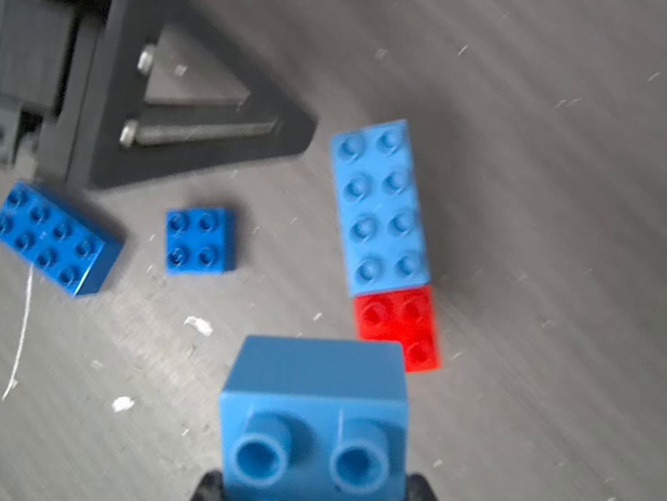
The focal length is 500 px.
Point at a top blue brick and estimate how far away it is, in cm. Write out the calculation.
Position in the image: (379, 207)
Edge pixels: (338, 214), (417, 202)
Apparent size = sqrt((417 - 338)^2 + (214 - 202)^2) = 80 px
Real size ≈ 3.2 cm
Depth = focal length * real size / apparent size = 500 * 3.2 / 80 = 20.0 cm
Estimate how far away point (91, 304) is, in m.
0.28
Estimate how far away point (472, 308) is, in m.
0.25
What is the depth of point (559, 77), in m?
0.25
